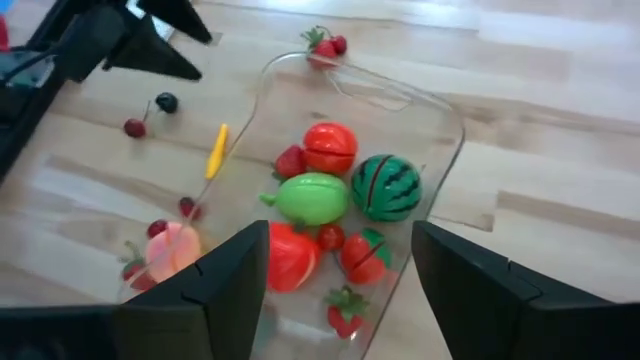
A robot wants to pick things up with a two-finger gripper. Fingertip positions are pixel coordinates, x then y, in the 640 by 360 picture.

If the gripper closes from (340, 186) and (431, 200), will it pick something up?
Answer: No

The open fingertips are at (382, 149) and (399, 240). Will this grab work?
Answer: Yes

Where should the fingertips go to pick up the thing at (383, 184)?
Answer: [[363, 234], [406, 156]]

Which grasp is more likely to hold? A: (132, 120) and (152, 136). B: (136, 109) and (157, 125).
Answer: A

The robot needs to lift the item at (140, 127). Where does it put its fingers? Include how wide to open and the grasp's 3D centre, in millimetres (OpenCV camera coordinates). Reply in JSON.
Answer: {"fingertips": [[121, 123], [155, 142]], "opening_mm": 61, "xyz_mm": [-220, -55, 394]}

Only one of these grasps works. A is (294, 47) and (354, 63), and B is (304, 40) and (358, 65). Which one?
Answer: A

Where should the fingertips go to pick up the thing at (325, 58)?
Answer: [[306, 65], [333, 34]]

